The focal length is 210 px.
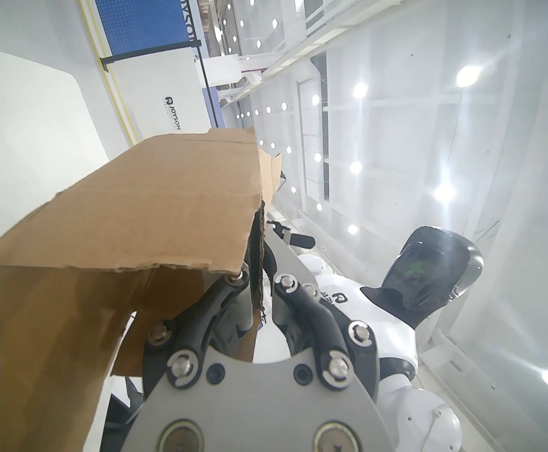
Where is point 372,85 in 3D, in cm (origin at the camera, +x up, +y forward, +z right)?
(289.3, 393.4, 220.6)

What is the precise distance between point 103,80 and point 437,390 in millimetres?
7771

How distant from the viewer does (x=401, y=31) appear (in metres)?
3.17

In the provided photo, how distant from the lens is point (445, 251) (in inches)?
18.16

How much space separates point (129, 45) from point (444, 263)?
11.150 ft

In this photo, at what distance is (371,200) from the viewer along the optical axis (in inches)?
187.92

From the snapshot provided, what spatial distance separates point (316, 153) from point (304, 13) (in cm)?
307.4

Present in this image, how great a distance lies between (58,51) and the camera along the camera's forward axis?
4.446 feet

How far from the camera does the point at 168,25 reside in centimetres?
217.4

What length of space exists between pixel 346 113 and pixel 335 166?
49.92 inches

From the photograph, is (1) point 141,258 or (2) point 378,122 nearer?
(1) point 141,258

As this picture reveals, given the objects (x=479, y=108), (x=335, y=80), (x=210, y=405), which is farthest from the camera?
(x=335, y=80)

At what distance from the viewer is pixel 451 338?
3.82m

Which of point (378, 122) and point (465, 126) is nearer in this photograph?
point (465, 126)

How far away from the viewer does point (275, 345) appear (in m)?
0.50

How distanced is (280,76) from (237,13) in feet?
6.30

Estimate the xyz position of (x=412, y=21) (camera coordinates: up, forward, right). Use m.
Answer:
(3.417, 2.979, 2.476)

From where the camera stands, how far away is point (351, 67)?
413.7cm

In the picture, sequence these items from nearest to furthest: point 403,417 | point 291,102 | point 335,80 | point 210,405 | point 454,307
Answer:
point 210,405, point 403,417, point 454,307, point 335,80, point 291,102

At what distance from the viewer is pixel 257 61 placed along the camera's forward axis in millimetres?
5448

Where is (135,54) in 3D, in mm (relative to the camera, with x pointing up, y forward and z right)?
(2040, 2225, -1467)

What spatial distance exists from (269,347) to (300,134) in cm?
653.2

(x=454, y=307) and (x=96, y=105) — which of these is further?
(x=454, y=307)
